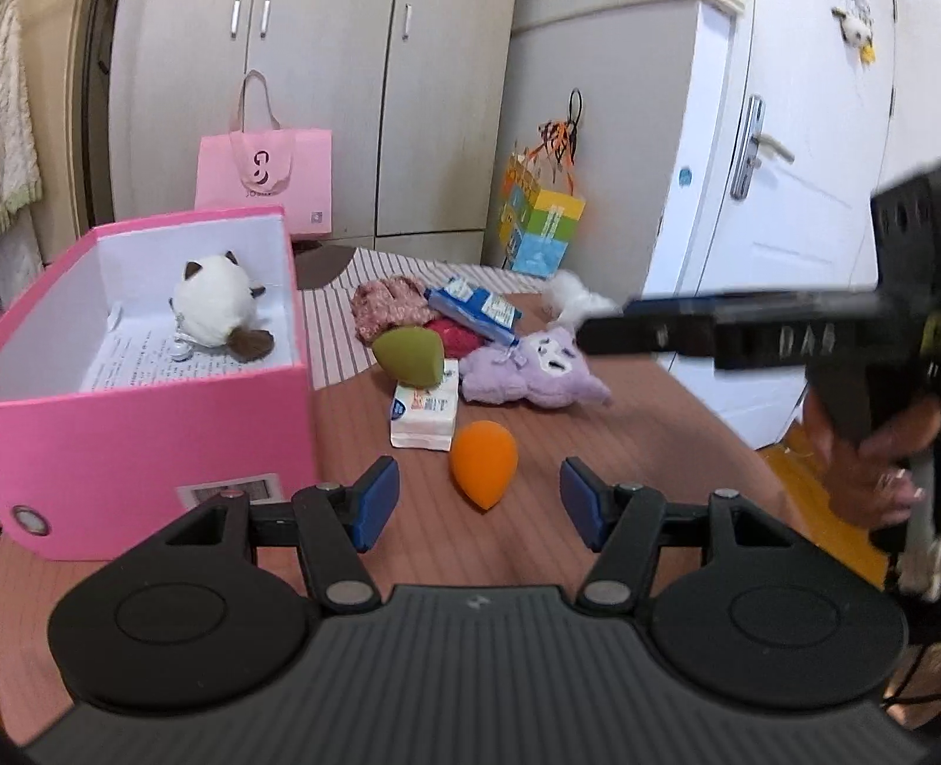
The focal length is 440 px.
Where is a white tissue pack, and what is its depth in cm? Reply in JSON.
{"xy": [425, 412], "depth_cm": 28.5}
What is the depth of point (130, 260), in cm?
31.7
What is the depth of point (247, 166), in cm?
80.2
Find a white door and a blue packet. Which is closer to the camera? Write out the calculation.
White door: at (812, 206), depth ≈ 79.9 cm
Blue packet: at (474, 306), depth ≈ 37.7 cm
Comparison: 37.7 < 79.9
Closer to the camera: blue packet
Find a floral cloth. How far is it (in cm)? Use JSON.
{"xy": [389, 300], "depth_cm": 37.5}
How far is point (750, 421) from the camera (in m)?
1.188
